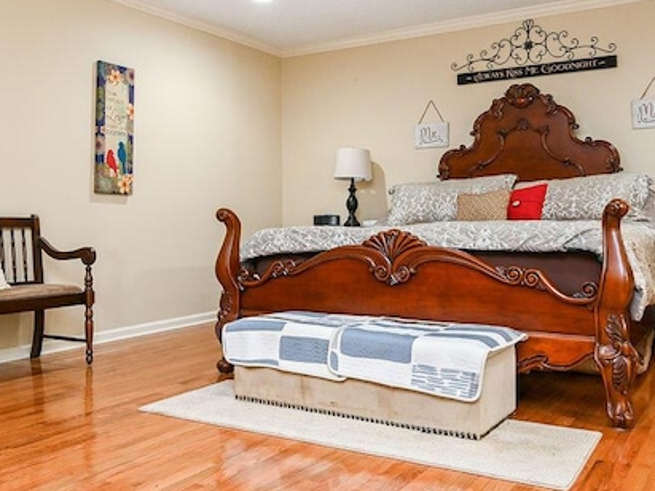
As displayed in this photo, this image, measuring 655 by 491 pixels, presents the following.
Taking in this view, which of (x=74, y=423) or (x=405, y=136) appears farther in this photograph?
(x=405, y=136)

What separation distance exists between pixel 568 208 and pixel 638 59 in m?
1.40

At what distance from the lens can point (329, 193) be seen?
634 centimetres

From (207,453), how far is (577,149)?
145 inches

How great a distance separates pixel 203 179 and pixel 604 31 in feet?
10.6

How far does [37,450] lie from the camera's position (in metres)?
2.57

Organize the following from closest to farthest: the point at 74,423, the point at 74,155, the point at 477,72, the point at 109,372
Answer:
the point at 74,423 → the point at 109,372 → the point at 74,155 → the point at 477,72

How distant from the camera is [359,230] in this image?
362cm

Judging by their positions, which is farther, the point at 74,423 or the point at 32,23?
the point at 32,23

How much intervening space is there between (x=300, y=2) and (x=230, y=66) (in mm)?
1045

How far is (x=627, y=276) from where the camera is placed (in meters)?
2.75

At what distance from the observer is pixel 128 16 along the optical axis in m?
4.95

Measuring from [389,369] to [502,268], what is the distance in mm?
704

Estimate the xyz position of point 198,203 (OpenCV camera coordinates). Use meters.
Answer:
(-1.02, -0.34, 5.61)

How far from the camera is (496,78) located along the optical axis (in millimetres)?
5453

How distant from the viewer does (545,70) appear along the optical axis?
5242 millimetres

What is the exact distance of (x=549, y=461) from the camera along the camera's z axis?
2.36m

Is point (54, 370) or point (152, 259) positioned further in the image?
point (152, 259)

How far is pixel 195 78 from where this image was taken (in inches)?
218

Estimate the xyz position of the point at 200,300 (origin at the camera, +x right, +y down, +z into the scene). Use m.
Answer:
(-1.01, 0.43, 5.67)

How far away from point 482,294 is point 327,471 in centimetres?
113

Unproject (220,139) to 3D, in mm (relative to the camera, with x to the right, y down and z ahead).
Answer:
(-881, -877, 5805)

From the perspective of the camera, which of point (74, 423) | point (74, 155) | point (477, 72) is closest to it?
point (74, 423)
